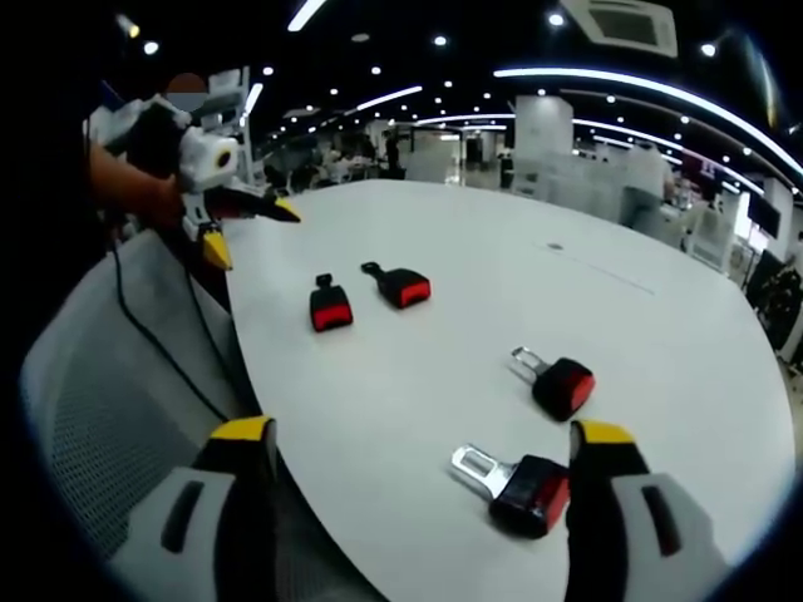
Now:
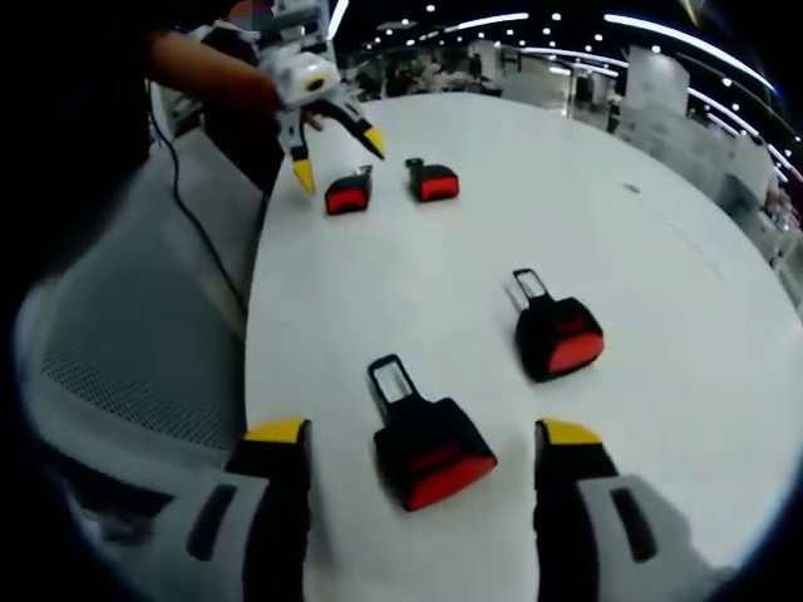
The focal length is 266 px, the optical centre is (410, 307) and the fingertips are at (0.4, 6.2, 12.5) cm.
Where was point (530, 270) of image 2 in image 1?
[522, 348]
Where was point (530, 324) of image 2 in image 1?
[545, 386]
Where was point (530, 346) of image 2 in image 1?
[550, 401]
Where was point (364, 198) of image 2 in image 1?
[348, 313]
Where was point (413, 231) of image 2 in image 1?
[405, 335]
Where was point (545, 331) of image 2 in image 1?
[557, 387]
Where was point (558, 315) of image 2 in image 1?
[560, 373]
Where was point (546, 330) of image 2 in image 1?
[557, 385]
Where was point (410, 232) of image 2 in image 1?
[403, 337]
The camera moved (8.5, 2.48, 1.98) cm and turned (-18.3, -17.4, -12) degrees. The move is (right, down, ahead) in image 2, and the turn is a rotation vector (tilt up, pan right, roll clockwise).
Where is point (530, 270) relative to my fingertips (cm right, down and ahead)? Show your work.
Match in image 1: (522, 348)
Lens distortion: small
Without the rotation = (522, 348) rotated by (18.3, 17.4, 12) degrees = (628, 298)
Parallax in x = 628 - 530 = 98 px
Pixels from centre = 628 - 410 = 218 px
Depth = (focal length * move right - pixels from centre * move ahead) / parallax = (266 * 8.5 - 218 * 1.98) / 98 = (2261 - 431.64) / 98 = 1829.36 / 98 = 18.7 cm
Right of the camera ≈ 9.1 cm
Down from the camera ≈ -2.9 cm
Offset = (right, down, depth) - fingertips = (9.1, -2.9, 18.7) - (0.4, 6.2, 12.5) = (8.7, -9.1, 6.2) cm
Would the fingertips close on that exact spot? no
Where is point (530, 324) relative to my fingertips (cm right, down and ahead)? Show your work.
Match in image 1: (545, 386)
Lens distortion: too large to triangulate
Depth ≈ 14.9 cm
Right of the camera ≈ 7.2 cm
Down from the camera ≈ 1.0 cm
Offset = (right, down, depth) - fingertips = (7.2, 1.0, 14.9) - (0.4, 6.2, 12.5) = (6.8, -5.2, 2.4) cm
Would the fingertips close on that exact spot? no
